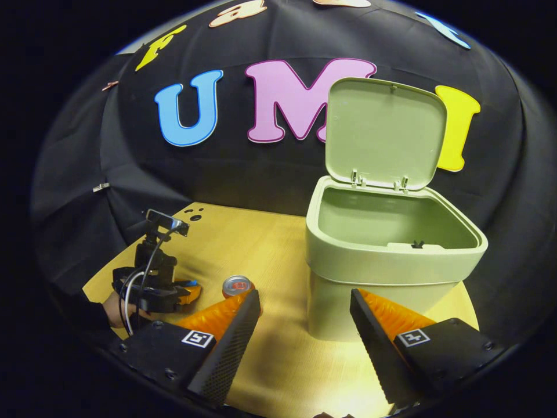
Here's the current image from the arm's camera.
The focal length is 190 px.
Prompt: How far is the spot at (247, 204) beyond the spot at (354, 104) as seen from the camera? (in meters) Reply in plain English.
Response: The distance from the camera to the spot at (247, 204) minus the distance to the spot at (354, 104) comes out to 0.524 metres.

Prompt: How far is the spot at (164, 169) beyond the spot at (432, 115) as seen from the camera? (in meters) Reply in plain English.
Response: The distance from the camera to the spot at (164, 169) minus the distance to the spot at (432, 115) comes out to 0.542 metres.

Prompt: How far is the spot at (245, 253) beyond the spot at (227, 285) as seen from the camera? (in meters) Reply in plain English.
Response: The distance from the camera to the spot at (245, 253) minus the distance to the spot at (227, 285) comes out to 0.232 metres.

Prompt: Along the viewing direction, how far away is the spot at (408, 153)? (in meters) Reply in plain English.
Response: The spot at (408, 153) lies at roughly 0.221 metres from the camera.

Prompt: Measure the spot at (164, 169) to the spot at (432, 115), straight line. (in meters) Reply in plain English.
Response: A string stretched from the spot at (164, 169) to the spot at (432, 115) would measure 0.915 metres.

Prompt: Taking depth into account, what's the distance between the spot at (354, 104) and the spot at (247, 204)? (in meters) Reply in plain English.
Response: A string stretched from the spot at (354, 104) to the spot at (247, 204) would measure 0.588 metres.

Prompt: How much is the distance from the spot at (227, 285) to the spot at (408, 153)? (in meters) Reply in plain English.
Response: The distance of the spot at (227, 285) from the spot at (408, 153) is about 0.385 metres.

